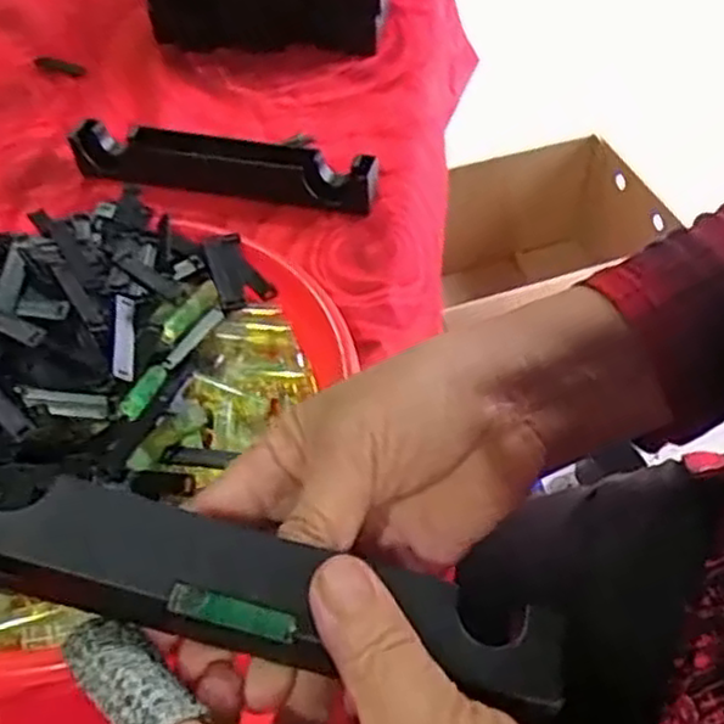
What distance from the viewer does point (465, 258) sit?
1.222 metres

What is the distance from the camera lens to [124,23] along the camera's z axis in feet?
2.149

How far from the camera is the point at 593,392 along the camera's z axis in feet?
0.977

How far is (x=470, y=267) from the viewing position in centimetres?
123.5

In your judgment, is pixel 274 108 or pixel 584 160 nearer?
pixel 274 108

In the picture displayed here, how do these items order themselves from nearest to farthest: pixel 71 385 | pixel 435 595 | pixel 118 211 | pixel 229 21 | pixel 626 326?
pixel 435 595
pixel 626 326
pixel 71 385
pixel 118 211
pixel 229 21

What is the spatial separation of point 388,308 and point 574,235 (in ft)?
2.785

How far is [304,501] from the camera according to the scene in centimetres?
27.4

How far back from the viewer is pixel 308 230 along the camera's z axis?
0.520m

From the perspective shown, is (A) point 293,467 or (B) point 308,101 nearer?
(A) point 293,467

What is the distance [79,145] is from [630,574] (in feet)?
1.357

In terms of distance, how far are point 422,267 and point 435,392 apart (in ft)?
0.820

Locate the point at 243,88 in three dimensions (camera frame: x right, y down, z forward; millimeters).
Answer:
(-85, -197, 617)

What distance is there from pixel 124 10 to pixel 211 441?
40.6 centimetres

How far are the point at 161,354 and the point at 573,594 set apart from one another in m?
0.237

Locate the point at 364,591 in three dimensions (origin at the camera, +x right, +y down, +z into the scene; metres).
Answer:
(0.001, 0.064, 0.240)

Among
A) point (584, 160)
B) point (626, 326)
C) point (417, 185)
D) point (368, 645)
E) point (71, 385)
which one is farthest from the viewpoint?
point (584, 160)

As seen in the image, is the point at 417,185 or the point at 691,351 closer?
the point at 691,351

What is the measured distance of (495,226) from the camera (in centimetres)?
119.9

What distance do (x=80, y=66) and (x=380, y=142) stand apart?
246 mm

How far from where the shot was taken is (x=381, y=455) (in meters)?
0.269

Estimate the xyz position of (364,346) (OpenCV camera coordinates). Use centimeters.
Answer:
(0.2, -0.9, 45.9)

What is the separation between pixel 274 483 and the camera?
29.7cm
